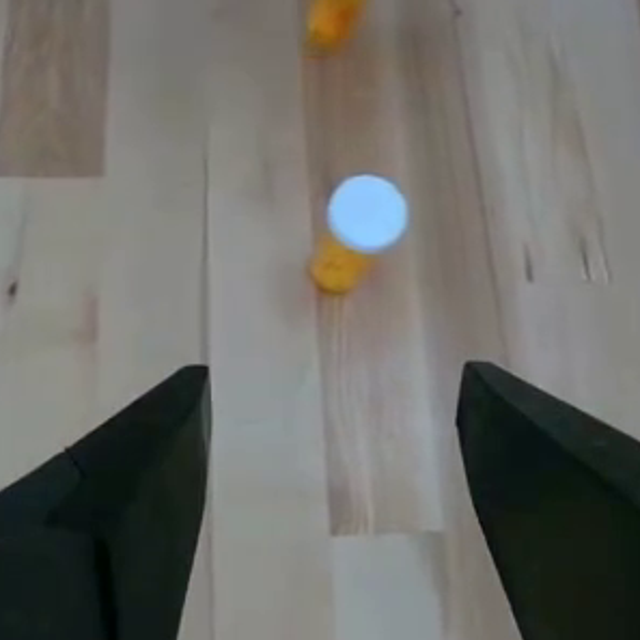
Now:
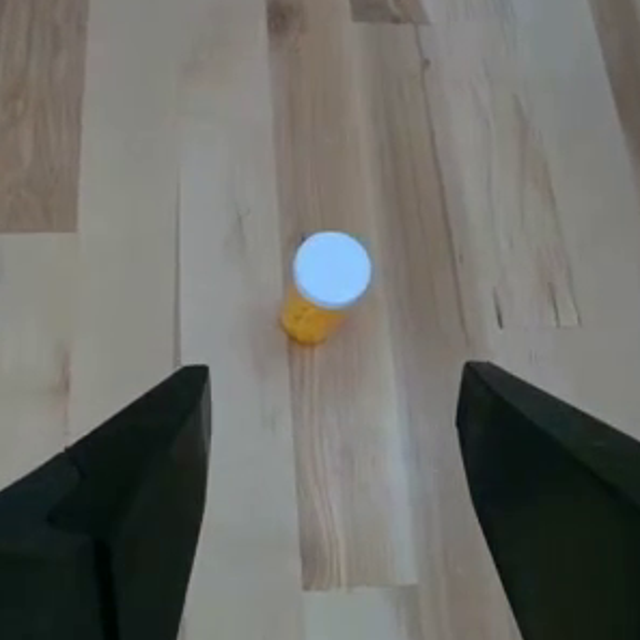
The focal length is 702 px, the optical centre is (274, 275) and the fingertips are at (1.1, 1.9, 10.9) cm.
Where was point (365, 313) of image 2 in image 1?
[396, 261]
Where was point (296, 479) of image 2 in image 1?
[323, 429]
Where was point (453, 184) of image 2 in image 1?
[485, 134]
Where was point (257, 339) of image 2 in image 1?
[285, 288]
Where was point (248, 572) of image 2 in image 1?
[276, 517]
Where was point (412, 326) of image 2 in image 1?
[441, 277]
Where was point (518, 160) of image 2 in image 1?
[549, 111]
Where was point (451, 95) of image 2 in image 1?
[483, 45]
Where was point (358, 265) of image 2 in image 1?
[394, 208]
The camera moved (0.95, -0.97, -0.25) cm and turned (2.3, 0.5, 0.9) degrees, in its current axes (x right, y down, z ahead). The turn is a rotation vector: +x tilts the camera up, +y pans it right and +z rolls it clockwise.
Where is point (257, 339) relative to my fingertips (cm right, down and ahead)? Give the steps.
Same point in image 1: (285, 288)
Lens distortion: small
With the camera's turn undone = (285, 288) rotated by (-2.3, -0.5, -0.9) degrees = (279, 316)
Disparity in y = 316 − 339 = -23 px
Pixels from centre = 316 − 275 = 41 px
Depth = (focal length × move down − pixels from centre × move ahead) / disparity = (702 × (-0.97) − 41 × (-0.25)) / (-23) = (-680.94 − (-10.25)) / (-23) = -670.69 / (-23) = 29.2 cm
Right of the camera = (x − centre x) × depth / focal length = (257 − 274) × 29.2 / 702 = -0.7 cm
Down from the camera = (y − centre y) × depth / focal length = (339 − 275) × 29.2 / 702 = 2.7 cm
From the fingertips = (right, down, depth) − fingertips = (-0.7, 2.7, 29.2) − (1.1, 1.9, 10.9) = (-1.8, 0.8, 18.3) cm
Between the fingers? no
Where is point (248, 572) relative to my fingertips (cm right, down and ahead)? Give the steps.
Same point in image 1: (276, 517)
Lens distortion: small
With the camera's turn undone = (276, 517) rotated by (-2.3, -0.5, -0.9) degrees = (274, 549)
Disparity in x = 274 − 248 = 26 px
Pixels from centre = 274 − 274 = 0 px
Depth = (focal length × move right − pixels from centre × move ahead) / disparity = (702 × 0.95 − 0 × (-0.25)) / 26 = (666.9 − 0) / 26 = 666.9 / 26 = 25.6 cm
Right of the camera = (x − centre x) × depth / focal length = (248 − 274) × 25.6 / 702 = -0.9 cm
Down from the camera = (y − centre y) × depth / focal length = (572 − 275) × 25.6 / 702 = 10.8 cm
From the fingertips = (right, down, depth) − fingertips = (-0.9, 10.8, 25.6) − (1.1, 1.9, 10.9) = (-2.0, 8.9, 14.7) cm
Between the fingers? no
